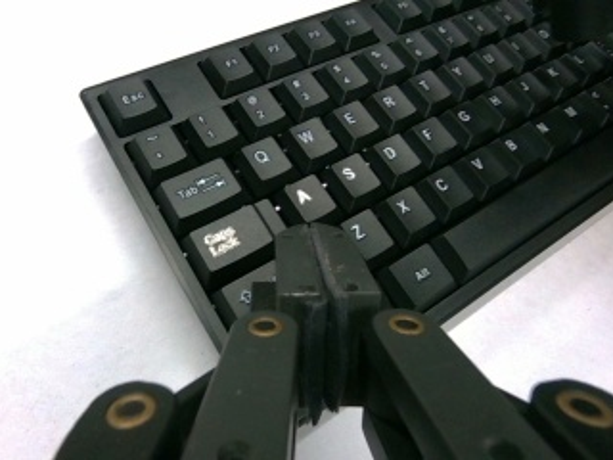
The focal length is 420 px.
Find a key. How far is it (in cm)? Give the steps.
Pixel: (228, 246)
Edges: (192, 265), (266, 228)
Apparent size = sqrt((266 - 192)^2 + (265 - 228)^2) = 83 px
True size: about 2.5 cm
Depth = focal length * true size / apparent size = 420 * 2.5 / 83 = 12.7 cm
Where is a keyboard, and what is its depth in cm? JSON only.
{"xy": [403, 119], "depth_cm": 15.4}
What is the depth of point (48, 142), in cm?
15.2
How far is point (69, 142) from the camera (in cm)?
15.3
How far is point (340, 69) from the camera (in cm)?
15.8
